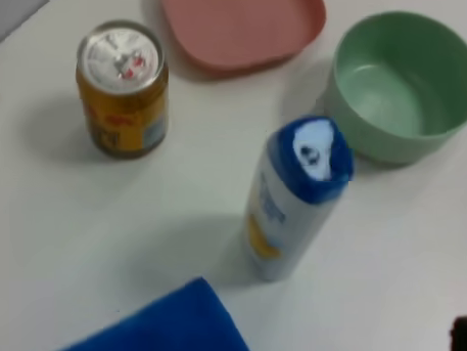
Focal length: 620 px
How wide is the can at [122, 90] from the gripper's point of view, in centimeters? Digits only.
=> 6.1
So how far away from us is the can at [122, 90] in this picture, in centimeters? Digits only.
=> 40.6
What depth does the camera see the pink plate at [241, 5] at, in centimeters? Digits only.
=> 57.6
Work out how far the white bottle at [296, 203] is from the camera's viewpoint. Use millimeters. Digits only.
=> 330
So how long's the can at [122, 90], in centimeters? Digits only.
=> 10.8
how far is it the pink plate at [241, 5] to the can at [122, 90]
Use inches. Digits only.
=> 8.7
